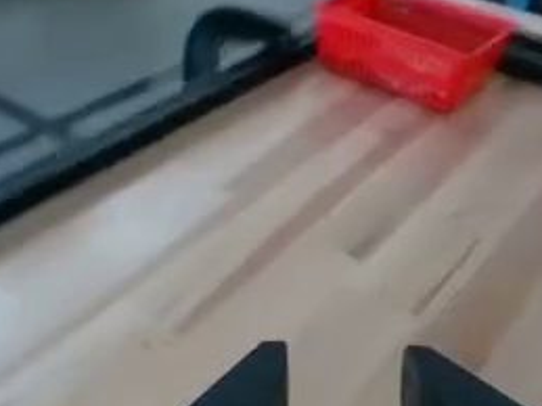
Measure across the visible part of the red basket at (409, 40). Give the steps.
Real size ≈ 15.7 cm
Edges: (321, 8), (490, 72)
Size in the image = √((490 − 321)² + (72 − 8)²) = 181 px
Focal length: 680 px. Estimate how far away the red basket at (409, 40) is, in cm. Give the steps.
Distance = focal length × real size / size in the image = 680 × 15.7 / 181 = 59.0 cm
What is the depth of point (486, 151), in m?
0.53
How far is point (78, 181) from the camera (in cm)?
44.5
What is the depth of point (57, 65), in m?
2.59
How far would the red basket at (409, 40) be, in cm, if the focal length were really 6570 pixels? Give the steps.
Distance = focal length × real size / size in the image = 6570 × 15.7 / 181 = 569.9 cm
